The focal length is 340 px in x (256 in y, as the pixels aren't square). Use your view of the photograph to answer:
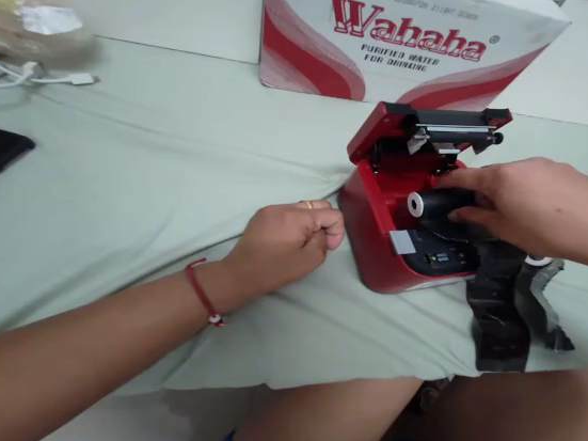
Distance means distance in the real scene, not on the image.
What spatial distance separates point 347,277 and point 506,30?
0.407 meters

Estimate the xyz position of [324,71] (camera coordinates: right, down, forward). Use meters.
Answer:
(0.039, -0.250, 0.423)

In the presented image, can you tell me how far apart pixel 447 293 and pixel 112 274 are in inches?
11.96

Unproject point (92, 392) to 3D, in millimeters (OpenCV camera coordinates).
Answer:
(-120, 139, 239)

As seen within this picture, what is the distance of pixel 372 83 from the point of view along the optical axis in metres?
0.437

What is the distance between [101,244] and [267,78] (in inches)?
12.62

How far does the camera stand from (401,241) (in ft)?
0.795

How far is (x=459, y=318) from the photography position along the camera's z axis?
12.20 inches

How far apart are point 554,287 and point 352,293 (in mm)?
242

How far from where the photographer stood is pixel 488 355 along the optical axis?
291mm

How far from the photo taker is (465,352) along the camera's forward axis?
0.295 meters

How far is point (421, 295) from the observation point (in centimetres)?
32.0

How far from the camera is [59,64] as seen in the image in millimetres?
416

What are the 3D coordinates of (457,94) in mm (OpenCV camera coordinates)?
(234, -240, 444)

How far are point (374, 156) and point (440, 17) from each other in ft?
0.771

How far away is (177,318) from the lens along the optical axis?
24.7 cm

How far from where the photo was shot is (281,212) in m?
0.266

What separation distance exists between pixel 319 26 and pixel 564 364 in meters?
0.530
